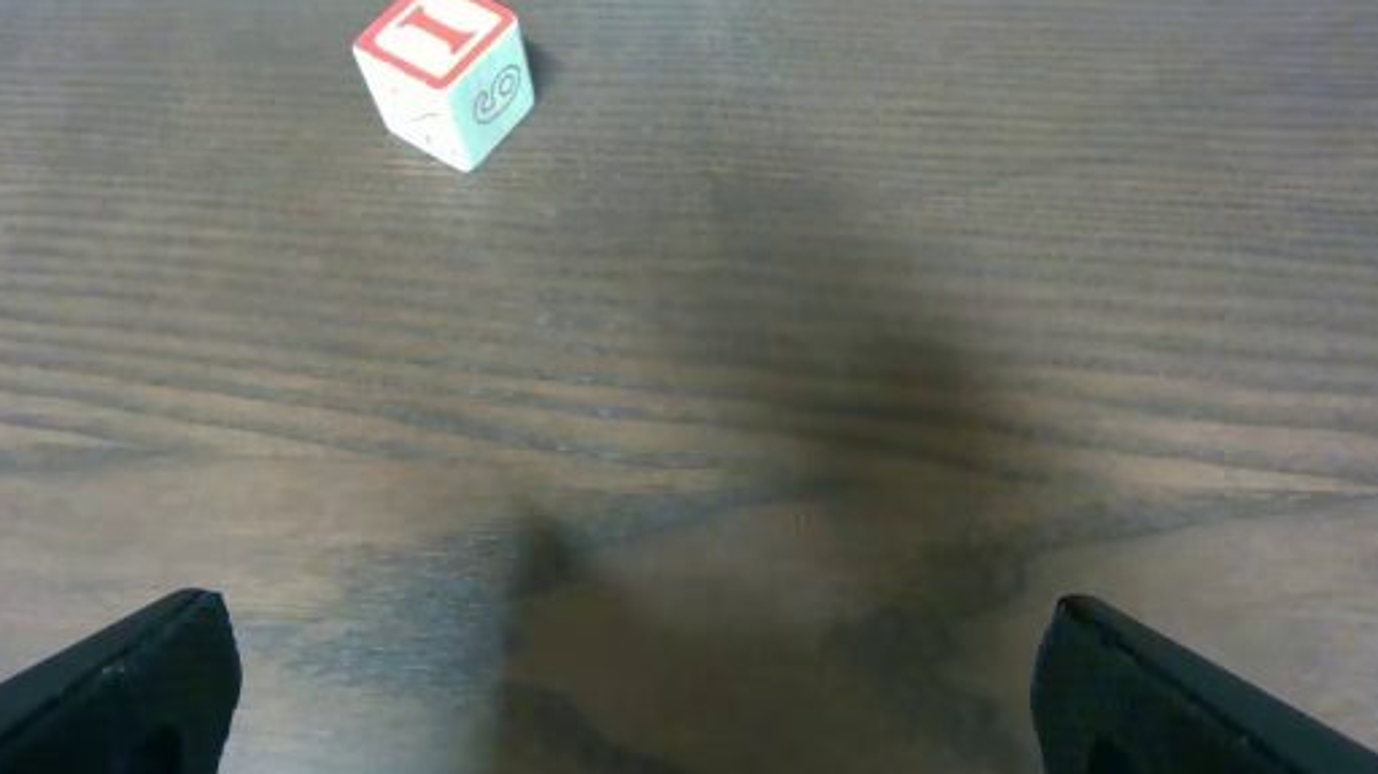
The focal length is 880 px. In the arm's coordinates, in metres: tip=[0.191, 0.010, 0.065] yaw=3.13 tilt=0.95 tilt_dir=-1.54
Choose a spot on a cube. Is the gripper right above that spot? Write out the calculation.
Cube: at (443, 63)
Where the gripper would land: (644, 710)
Gap right in the image ≈ -0.046 m
Gap up in the image ≈ 0.137 m
Image right, in the arm's axes = (cos(yaw), sin(yaw)) = (cos(3.13), sin(3.13)) = (-1.000, 0.012)
Image up, in the arm's axes = (-sin(yaw), cos(yaw)) = (-0.012, -1.000)
Move = gap right × image right + gap up × image up = -0.046 × (-1.000, 0.012) + 0.137 × (-0.012, -1.000) = (0.044, -0.138) m
Target = tip + move = (0.191, 0.010) + (0.044, -0.138) = (0.235, -0.128) m
Distance to move = √(0.044² + (-0.138)²) = 0.145 m
Lined up (within 0.02 m)? 0.145 ≥ 0.02, so no
